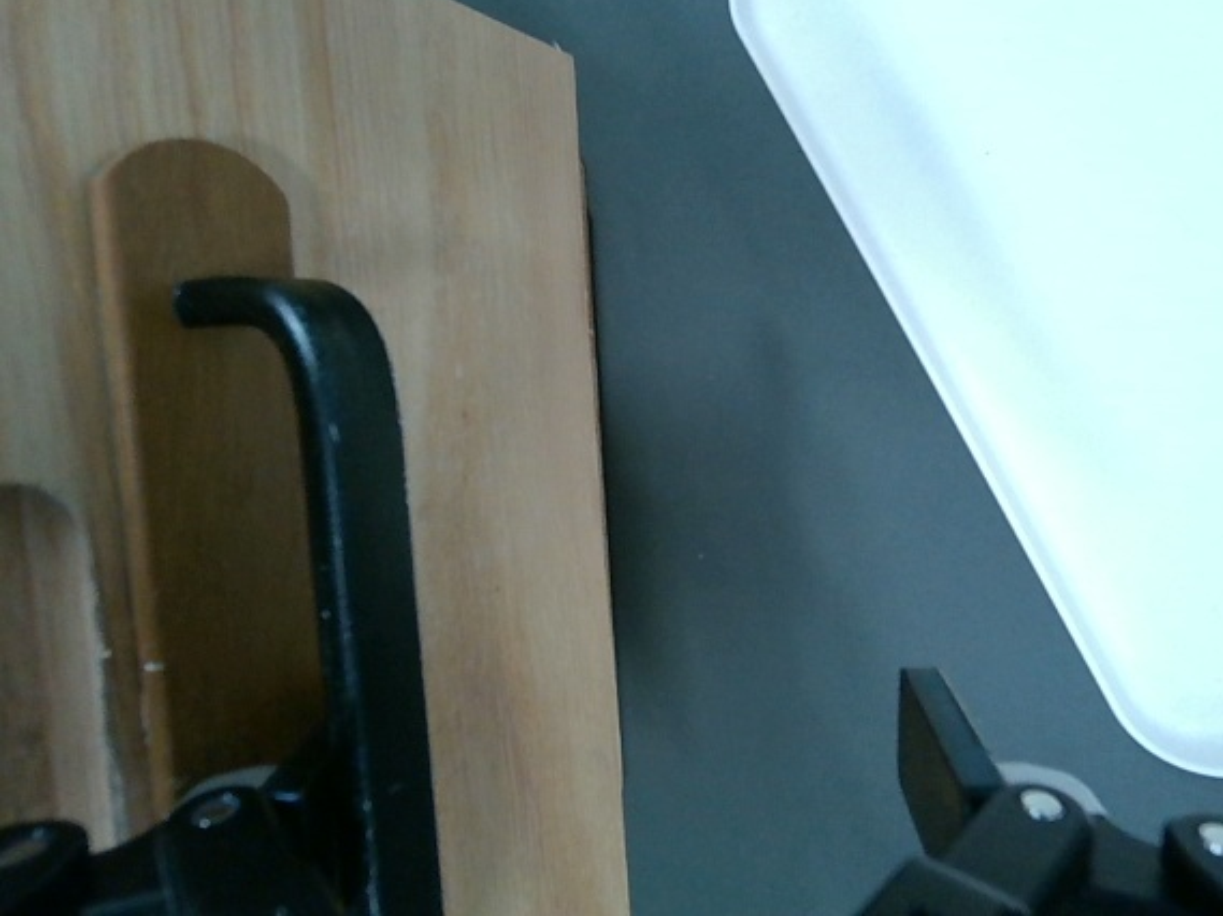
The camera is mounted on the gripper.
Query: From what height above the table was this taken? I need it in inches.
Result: 13.8 inches
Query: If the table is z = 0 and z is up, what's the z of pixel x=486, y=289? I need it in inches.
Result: 7.9 inches
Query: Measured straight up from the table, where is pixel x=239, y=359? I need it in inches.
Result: 10.4 inches
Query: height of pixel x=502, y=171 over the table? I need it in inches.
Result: 7.5 inches
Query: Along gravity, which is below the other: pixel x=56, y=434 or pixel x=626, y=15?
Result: Pixel x=626, y=15
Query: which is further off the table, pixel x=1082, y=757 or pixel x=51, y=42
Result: Pixel x=51, y=42
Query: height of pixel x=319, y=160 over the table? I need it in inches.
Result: 9.5 inches
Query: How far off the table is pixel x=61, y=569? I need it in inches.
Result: 11.4 inches
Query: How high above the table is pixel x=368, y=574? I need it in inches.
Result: 10.8 inches
